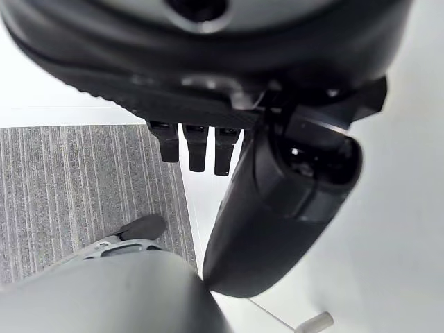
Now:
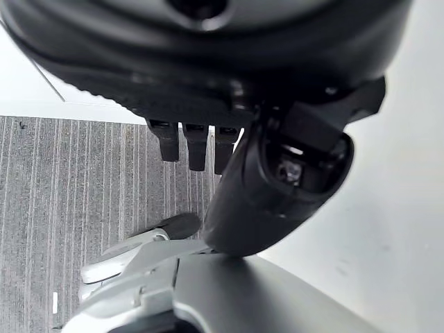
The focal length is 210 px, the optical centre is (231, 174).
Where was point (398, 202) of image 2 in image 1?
hidden
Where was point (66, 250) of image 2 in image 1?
[14, 275]
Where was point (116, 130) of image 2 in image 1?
[55, 134]
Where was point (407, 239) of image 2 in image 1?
hidden
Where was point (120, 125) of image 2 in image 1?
[59, 128]
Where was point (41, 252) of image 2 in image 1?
out of view
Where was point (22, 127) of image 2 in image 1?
out of view
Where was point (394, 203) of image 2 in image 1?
hidden
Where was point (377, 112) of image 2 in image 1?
on the gripper
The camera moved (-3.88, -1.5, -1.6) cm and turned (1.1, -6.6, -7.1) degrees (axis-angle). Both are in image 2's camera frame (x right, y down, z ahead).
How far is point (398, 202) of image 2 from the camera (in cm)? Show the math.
Match in image 1: hidden, so can't triangulate
Estimated depth ≈ 12.8 cm
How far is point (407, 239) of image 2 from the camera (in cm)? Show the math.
Match in image 1: hidden, so can't triangulate
Estimated depth ≈ 12.9 cm
